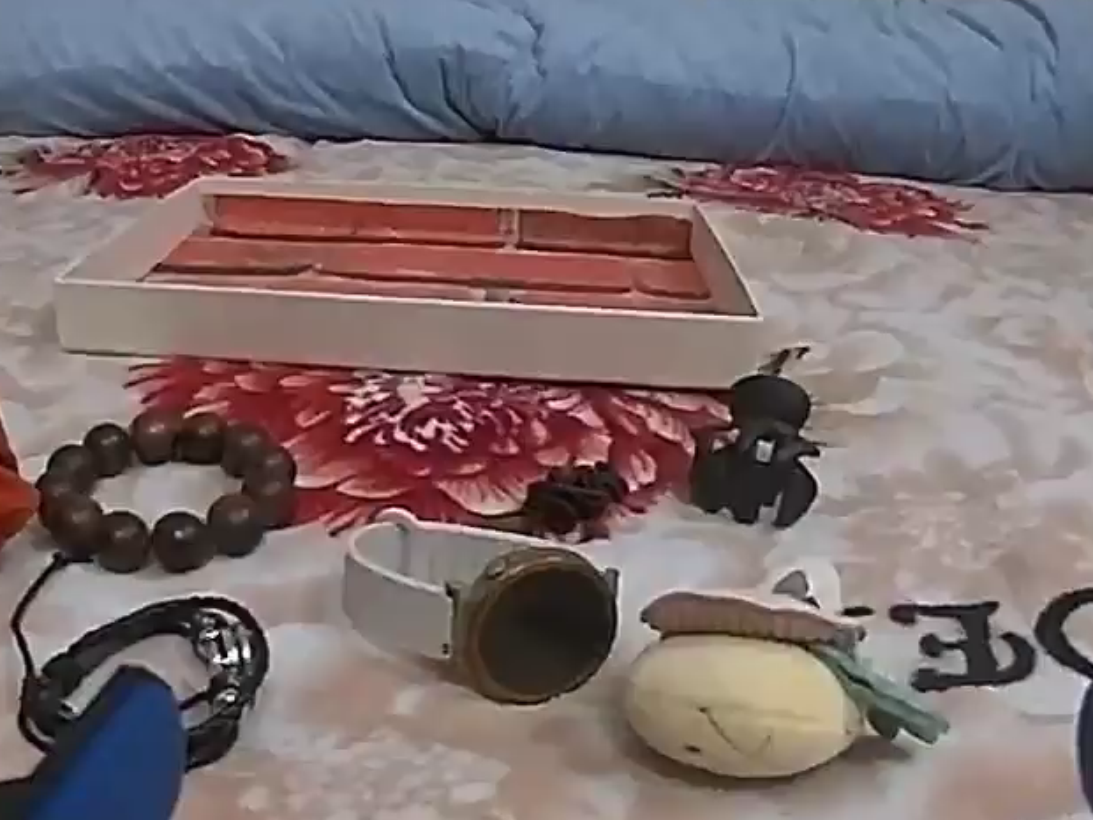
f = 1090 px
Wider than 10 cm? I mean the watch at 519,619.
no

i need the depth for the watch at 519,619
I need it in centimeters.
approx. 27 cm

